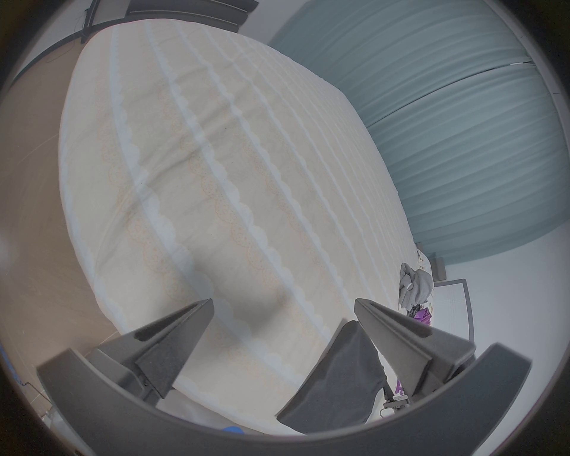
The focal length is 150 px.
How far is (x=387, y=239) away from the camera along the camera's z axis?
1.600 feet

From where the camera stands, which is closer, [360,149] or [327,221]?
[327,221]

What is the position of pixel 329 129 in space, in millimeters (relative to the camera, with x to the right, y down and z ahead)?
(133, -286, 393)

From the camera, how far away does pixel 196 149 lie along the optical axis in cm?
14.1

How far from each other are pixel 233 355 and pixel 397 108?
5.721 ft

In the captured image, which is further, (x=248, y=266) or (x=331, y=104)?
(x=331, y=104)

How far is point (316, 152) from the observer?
0.299 meters

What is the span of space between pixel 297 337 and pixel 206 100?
33.1 centimetres

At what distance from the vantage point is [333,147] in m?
0.370

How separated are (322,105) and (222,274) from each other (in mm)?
589

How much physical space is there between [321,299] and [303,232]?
0.326 feet

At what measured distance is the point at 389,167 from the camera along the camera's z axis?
1.237m

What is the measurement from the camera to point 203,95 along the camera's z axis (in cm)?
15.8

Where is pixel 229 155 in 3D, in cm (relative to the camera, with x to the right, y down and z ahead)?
(-6.5, -8.6, 16.7)

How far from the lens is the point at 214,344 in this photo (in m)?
0.108

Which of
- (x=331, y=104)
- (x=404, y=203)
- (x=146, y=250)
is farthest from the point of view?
(x=404, y=203)

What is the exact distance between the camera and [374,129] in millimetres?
1147

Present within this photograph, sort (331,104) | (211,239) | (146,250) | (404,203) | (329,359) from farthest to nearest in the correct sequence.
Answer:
(404,203) → (331,104) → (329,359) → (211,239) → (146,250)

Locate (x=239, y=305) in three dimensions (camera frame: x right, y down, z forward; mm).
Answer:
(-42, 73, 134)

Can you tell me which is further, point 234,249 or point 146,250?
point 234,249

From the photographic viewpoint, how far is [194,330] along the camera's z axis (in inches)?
2.61

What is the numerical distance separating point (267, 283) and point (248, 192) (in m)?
0.104

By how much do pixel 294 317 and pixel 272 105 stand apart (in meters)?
0.353
